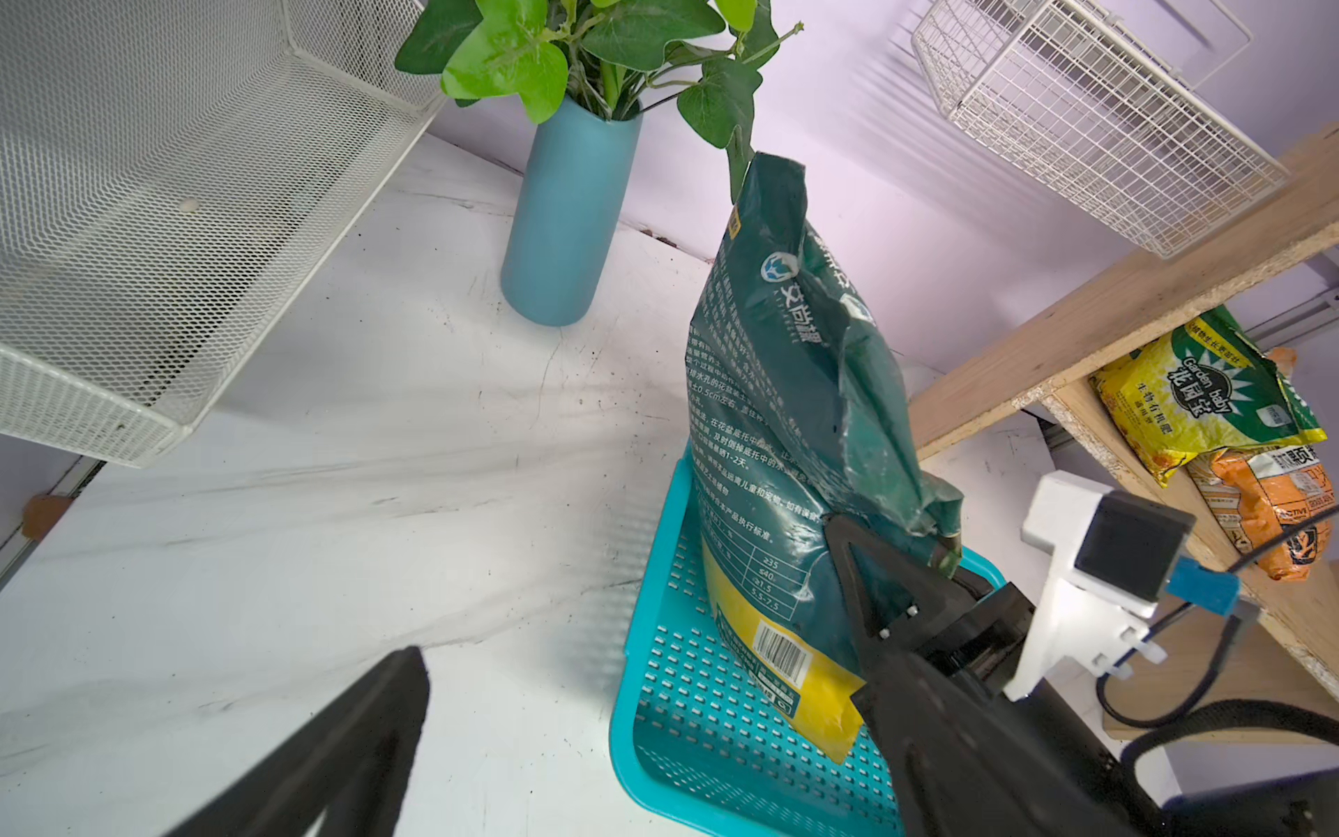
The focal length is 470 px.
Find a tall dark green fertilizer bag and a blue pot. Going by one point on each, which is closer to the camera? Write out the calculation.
Tall dark green fertilizer bag: pixel (797, 396), depth ≈ 24.2 cm
Blue pot: pixel (579, 167), depth ≈ 35.9 cm
Compare the depths: 24.2 < 35.9
Closer: tall dark green fertilizer bag
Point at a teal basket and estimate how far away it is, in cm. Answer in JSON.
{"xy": [713, 762], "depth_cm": 35.3}
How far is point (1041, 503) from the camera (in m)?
0.194
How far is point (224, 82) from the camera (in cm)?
31.9
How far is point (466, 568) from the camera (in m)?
0.365
